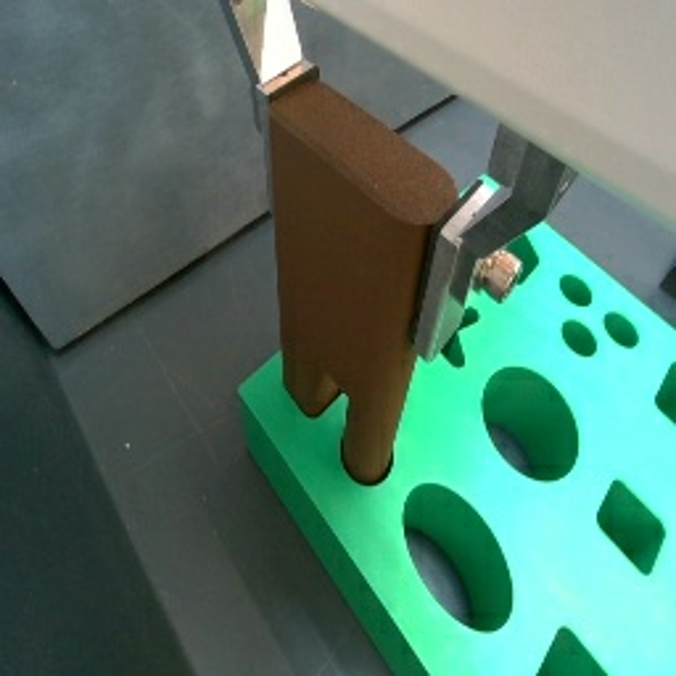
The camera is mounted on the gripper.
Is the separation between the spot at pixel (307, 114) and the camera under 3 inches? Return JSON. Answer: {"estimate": false}
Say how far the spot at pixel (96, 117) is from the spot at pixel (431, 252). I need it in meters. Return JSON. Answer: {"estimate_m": 0.255}
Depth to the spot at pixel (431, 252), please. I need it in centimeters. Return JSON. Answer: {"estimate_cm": 11.7}
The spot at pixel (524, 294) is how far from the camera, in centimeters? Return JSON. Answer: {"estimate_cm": 26.9}
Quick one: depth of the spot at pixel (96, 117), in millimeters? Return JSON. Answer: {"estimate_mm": 270}
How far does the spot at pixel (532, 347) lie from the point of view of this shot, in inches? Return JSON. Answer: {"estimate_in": 9.8}
